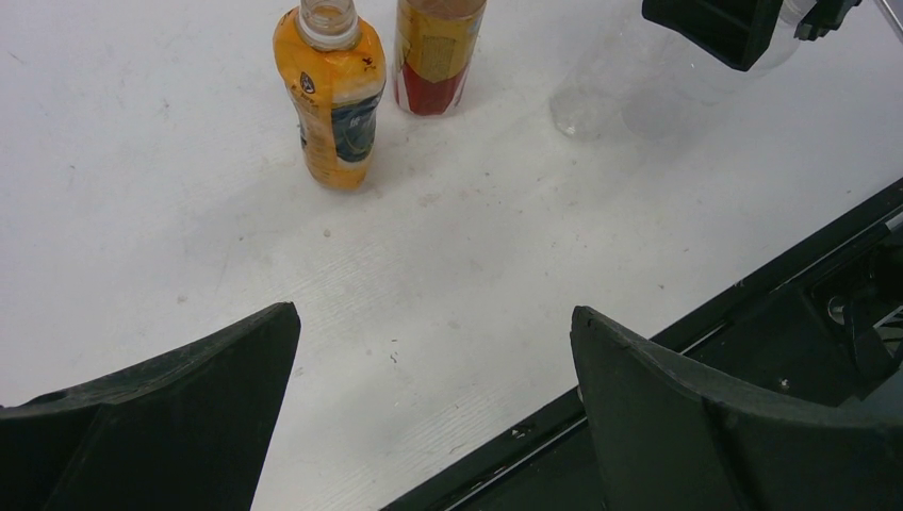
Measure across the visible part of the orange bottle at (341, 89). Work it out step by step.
Physical size ≈ 5.9 cm
Opposite edges: (294, 104), (384, 77)
Apparent size = √((384 - 294)² + (104 - 77)²) = 94 px
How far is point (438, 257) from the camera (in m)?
0.440
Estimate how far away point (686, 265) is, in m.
0.480
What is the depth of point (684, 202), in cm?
49.1
